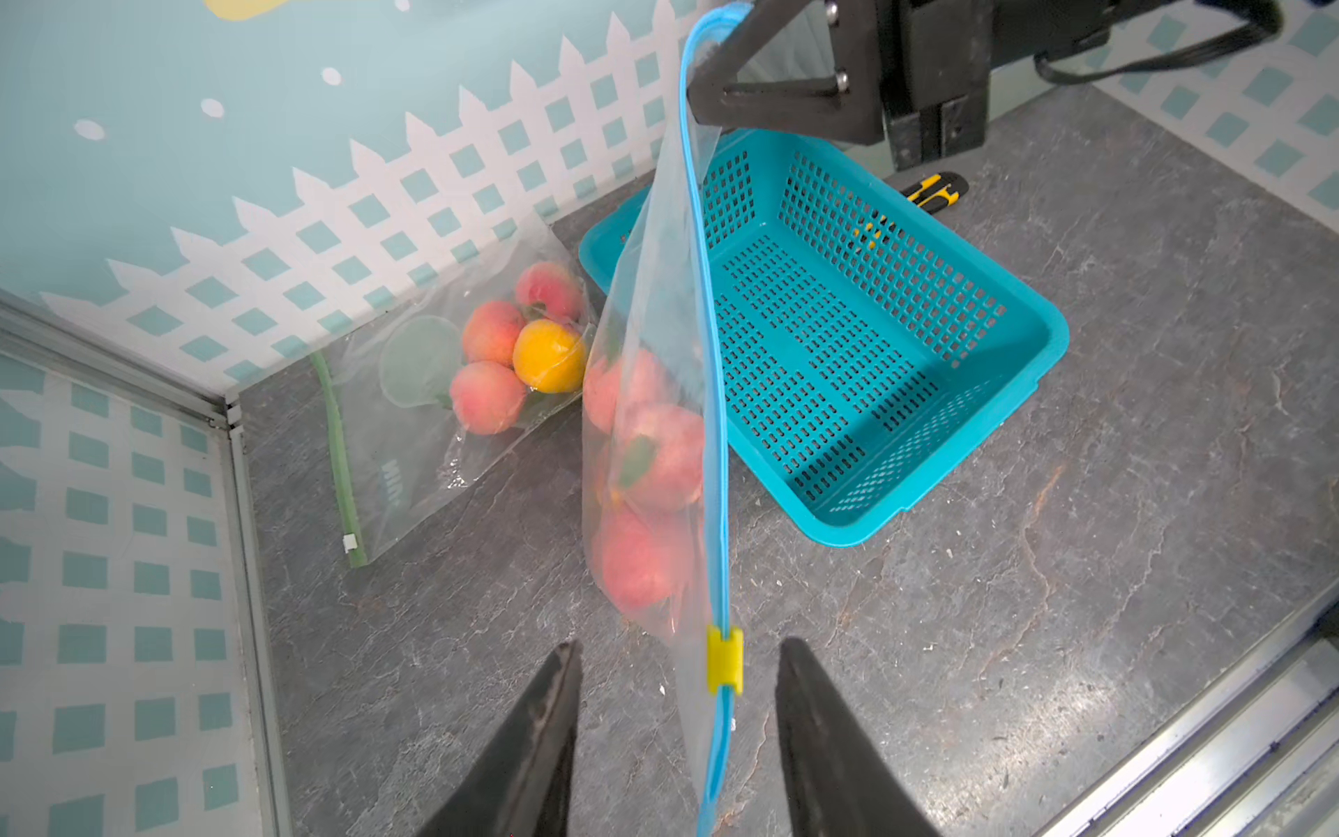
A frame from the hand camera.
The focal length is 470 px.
### Let me know the depth of the green zipper strip.
~553 millimeters

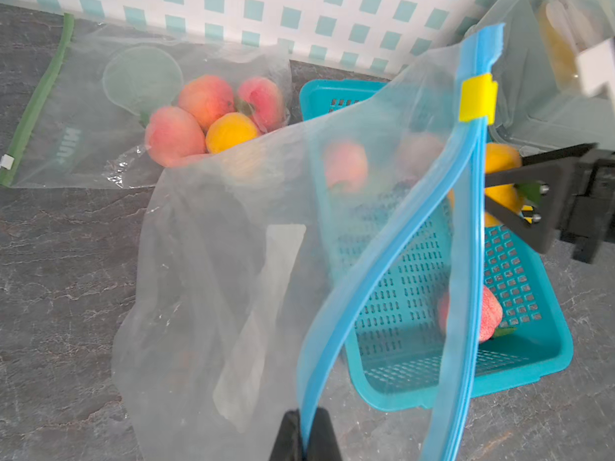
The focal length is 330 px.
### Let me know the depth of the basket.
~425 millimeters

